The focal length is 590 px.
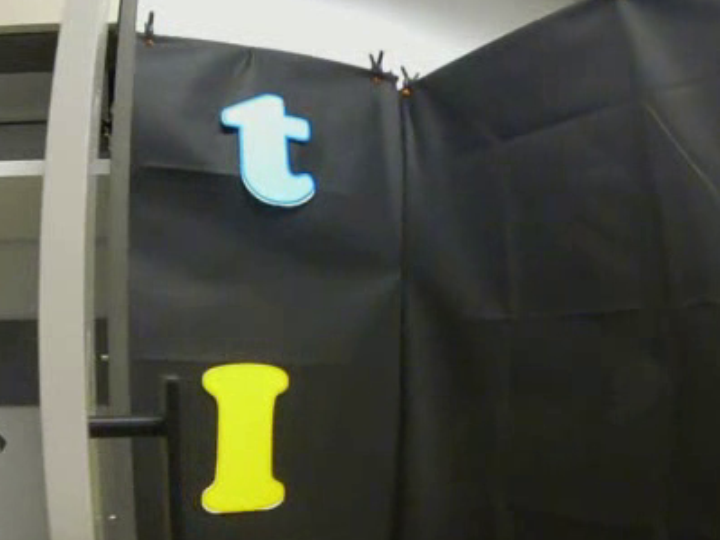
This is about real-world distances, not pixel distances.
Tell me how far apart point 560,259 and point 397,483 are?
672 mm

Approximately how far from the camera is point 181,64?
123.7 centimetres

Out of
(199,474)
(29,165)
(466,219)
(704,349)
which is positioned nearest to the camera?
(29,165)

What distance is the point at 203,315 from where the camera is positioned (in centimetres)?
110.3

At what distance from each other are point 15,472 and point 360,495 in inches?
30.36

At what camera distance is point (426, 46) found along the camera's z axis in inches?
72.78

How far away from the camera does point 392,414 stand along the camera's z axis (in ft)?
4.18

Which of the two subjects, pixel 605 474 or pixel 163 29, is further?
pixel 163 29

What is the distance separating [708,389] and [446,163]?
2.735ft

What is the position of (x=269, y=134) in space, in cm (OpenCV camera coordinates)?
(-19.3, -35.3, 128.0)

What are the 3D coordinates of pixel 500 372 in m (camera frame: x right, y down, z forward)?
(0.281, 0.218, 1.094)

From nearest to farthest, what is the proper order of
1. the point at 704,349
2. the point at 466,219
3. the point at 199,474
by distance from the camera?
the point at 704,349 → the point at 199,474 → the point at 466,219

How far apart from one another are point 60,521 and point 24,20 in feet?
1.67

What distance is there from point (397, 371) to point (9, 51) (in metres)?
1.07

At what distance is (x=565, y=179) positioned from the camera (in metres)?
1.04

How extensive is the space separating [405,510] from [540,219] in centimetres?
76.0

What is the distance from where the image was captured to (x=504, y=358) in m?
1.09

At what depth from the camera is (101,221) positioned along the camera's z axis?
0.42m

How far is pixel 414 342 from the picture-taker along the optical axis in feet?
4.32

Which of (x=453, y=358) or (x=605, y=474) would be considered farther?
(x=453, y=358)

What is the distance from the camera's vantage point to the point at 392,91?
154.0cm

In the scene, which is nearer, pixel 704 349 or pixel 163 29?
pixel 704 349

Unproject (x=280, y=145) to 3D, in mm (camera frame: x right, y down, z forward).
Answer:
(-170, -324, 1285)
